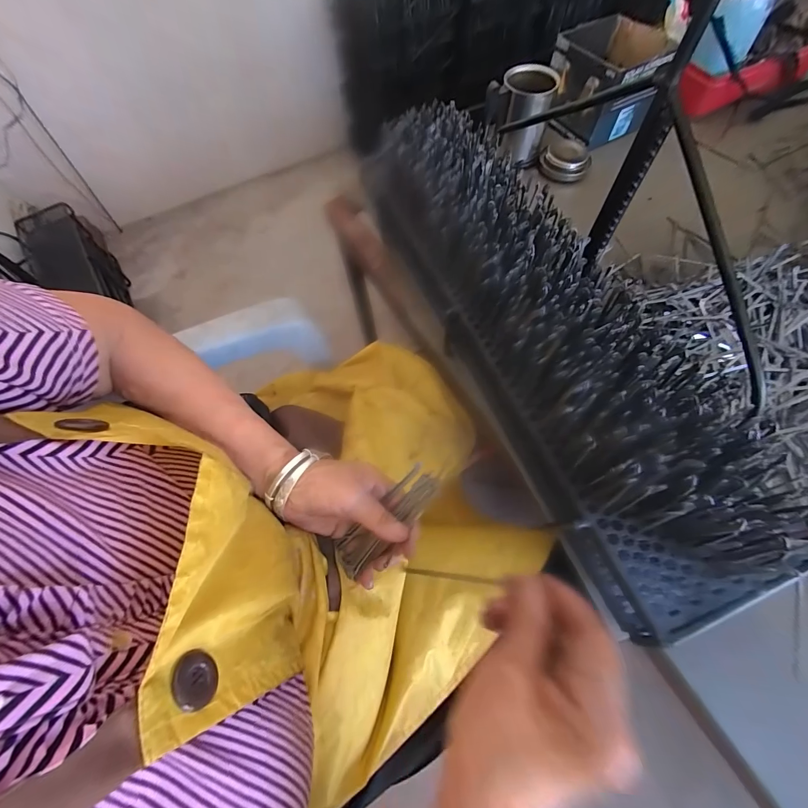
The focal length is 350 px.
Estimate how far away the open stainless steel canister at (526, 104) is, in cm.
53.3
